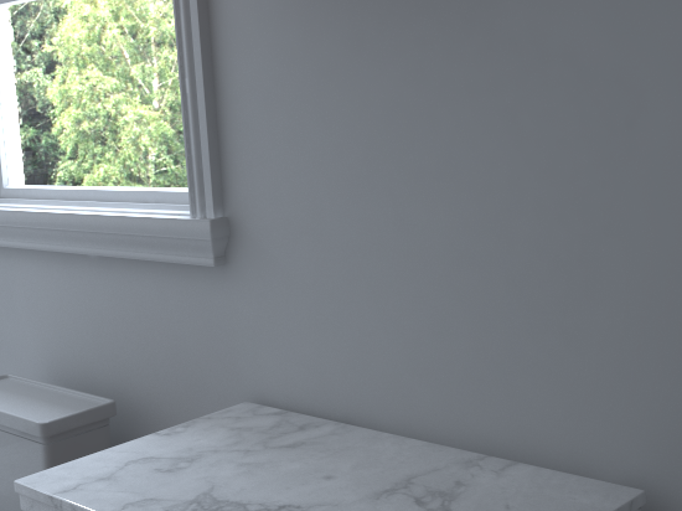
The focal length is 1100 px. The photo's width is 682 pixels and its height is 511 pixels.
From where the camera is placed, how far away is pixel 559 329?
1.70 metres

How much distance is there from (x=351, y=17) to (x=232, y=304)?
25.1 inches

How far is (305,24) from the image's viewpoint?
6.36 feet

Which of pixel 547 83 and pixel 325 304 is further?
pixel 325 304

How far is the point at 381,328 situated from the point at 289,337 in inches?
9.1

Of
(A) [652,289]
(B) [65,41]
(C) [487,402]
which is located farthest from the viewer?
(B) [65,41]

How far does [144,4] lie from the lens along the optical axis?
1387 centimetres

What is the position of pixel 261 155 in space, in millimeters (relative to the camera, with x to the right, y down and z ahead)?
(-151, -188, 2066)

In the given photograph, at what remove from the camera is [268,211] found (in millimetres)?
2076

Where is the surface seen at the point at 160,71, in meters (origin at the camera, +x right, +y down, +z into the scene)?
(-2.30, -2.35, 13.84)

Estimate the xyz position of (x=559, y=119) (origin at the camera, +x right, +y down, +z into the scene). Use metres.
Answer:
(0.32, -0.20, 1.65)

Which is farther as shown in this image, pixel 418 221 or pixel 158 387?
pixel 158 387

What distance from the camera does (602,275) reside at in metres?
1.64

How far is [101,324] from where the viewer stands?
8.20 ft

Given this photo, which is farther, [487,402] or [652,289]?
[487,402]

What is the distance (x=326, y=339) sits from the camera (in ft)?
6.66

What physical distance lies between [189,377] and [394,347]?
0.58m

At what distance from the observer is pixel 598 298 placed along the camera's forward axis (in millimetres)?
1653

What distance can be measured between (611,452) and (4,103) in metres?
4.38

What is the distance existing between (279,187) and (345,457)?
519 millimetres

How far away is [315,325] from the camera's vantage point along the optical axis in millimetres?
2042

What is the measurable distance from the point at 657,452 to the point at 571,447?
14 centimetres

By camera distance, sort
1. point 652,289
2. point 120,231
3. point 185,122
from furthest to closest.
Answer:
point 120,231, point 185,122, point 652,289
